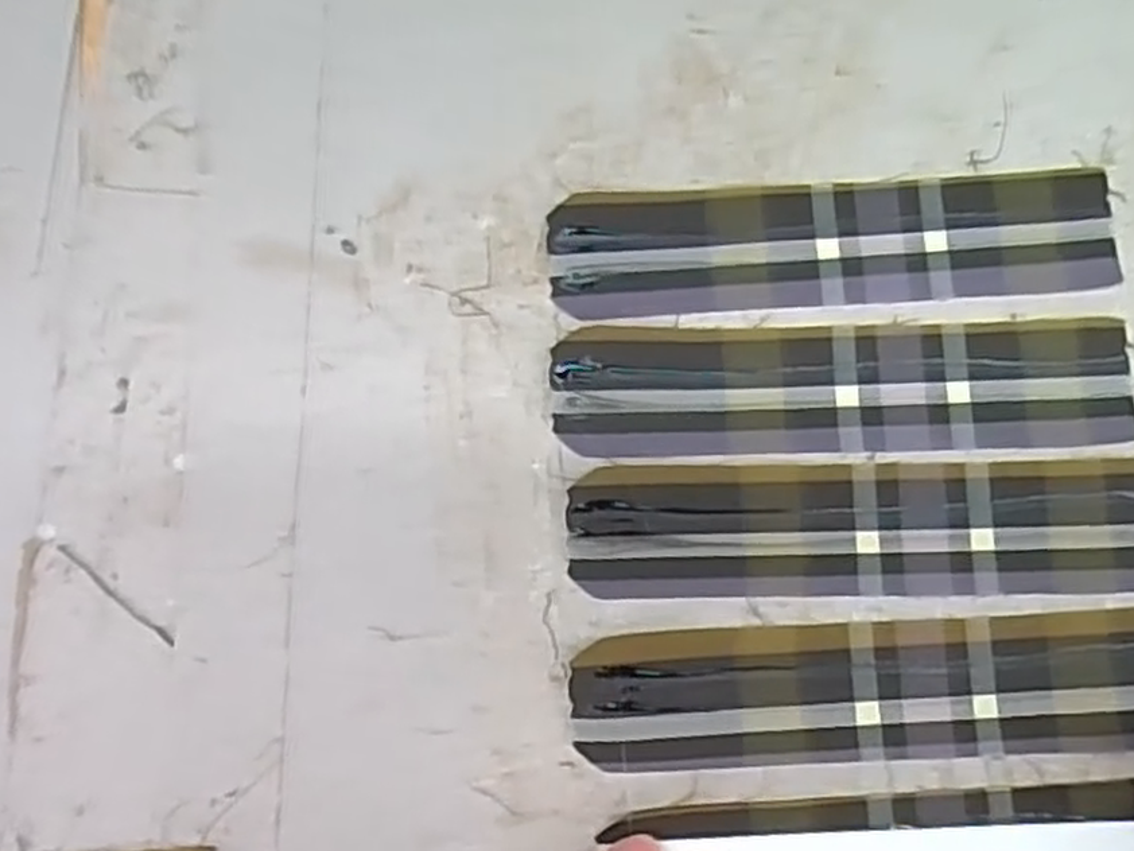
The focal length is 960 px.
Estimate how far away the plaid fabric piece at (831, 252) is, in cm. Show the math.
Opposite edges: (548, 259), (1111, 229)
Real size ≈ 14.3 cm
Size in the image = sqrt((1111 - 548)^2 + (259 - 229)^2) = 564 px
Distance = focal length * real size / size in the image = 960 * 14.3 / 564 = 24.3 cm
